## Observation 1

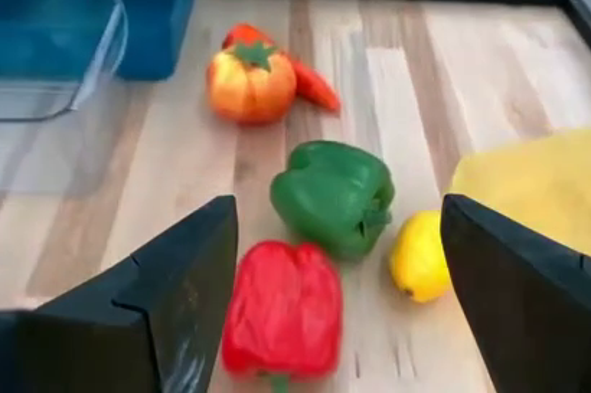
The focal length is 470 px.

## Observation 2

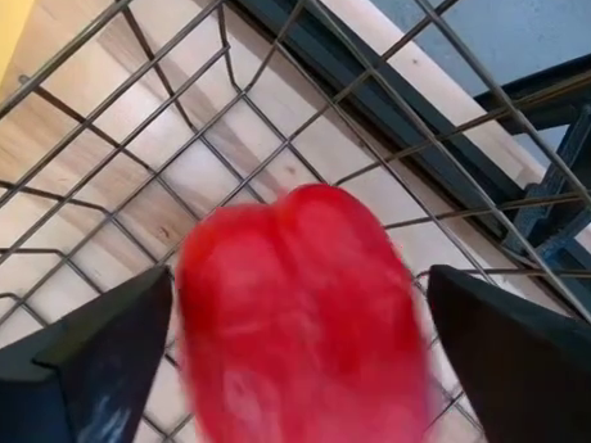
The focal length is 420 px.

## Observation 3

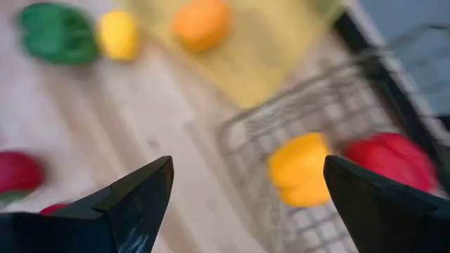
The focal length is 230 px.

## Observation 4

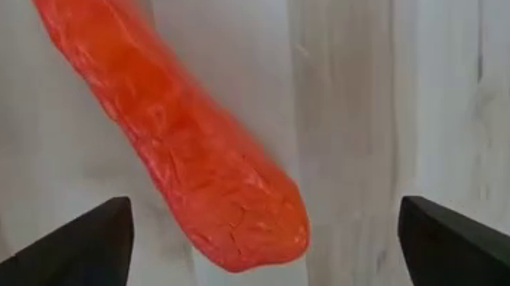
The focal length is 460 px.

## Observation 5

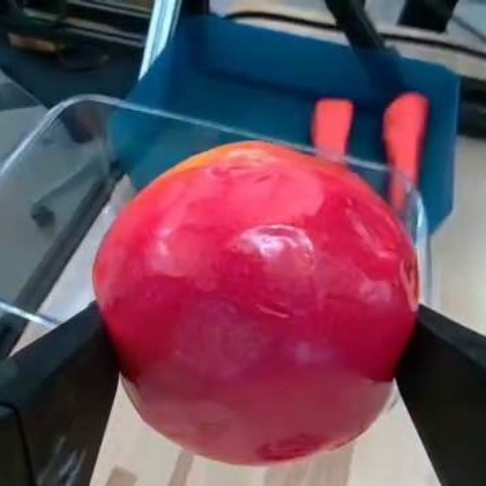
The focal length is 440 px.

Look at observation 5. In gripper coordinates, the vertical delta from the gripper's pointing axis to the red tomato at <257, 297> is 1.9 cm up.
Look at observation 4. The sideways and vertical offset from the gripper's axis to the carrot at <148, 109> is 3.2 cm left and 1.9 cm up.
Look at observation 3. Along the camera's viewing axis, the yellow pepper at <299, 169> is 25.0 cm out.
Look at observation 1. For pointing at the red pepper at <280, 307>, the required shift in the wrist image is down.
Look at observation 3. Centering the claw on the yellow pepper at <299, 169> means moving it 6.7 cm right and 7.4 cm down.
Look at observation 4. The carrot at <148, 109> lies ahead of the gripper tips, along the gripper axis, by 2.8 cm.
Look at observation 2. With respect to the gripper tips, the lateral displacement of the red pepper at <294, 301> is 0.4 cm left.
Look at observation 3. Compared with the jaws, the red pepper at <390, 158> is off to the right.
